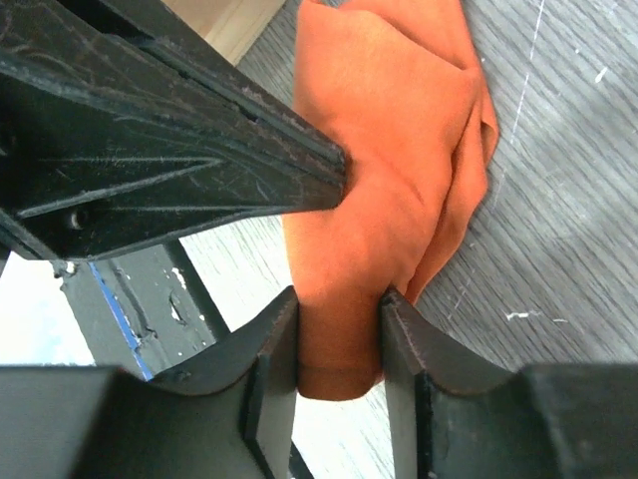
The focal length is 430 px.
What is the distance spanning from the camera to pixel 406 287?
0.451 ft

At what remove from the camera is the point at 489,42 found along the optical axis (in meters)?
0.127

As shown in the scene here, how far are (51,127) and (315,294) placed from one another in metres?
0.075

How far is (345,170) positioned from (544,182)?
59 mm

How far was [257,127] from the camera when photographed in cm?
10.5

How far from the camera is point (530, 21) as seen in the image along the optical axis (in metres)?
0.120

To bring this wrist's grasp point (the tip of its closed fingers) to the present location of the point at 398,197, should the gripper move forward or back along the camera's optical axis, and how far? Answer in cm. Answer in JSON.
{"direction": "back", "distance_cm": 2.6}

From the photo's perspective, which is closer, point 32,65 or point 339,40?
point 32,65

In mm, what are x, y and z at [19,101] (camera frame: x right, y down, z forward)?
(-60, -28, 91)

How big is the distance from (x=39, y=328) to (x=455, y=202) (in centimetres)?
31.3

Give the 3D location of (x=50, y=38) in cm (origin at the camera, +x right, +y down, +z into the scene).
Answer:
(-4.5, -3.4, 7.6)

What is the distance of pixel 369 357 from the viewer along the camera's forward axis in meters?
0.130

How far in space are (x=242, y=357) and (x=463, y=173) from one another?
82mm

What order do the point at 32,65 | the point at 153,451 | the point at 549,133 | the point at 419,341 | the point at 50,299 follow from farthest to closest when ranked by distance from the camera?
the point at 50,299 > the point at 549,133 > the point at 419,341 > the point at 32,65 > the point at 153,451

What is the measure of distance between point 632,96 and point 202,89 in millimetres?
109

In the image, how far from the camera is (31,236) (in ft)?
0.353

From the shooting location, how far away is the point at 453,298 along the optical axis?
141 mm

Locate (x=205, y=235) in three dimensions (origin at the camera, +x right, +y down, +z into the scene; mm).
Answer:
(-54, -2, 211)

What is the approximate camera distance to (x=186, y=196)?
121mm

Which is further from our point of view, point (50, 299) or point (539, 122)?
point (50, 299)

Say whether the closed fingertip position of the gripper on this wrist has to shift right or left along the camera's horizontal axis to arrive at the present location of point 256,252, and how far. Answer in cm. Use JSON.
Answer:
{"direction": "left", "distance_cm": 3.5}

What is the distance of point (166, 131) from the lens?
98 millimetres

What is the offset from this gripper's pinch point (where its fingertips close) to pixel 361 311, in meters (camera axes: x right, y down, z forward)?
(0.005, 0.001, -0.022)

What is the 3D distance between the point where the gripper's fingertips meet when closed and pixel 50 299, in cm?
24.4

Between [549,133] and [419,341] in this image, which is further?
[549,133]

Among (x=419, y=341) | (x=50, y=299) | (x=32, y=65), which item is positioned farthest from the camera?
(x=50, y=299)
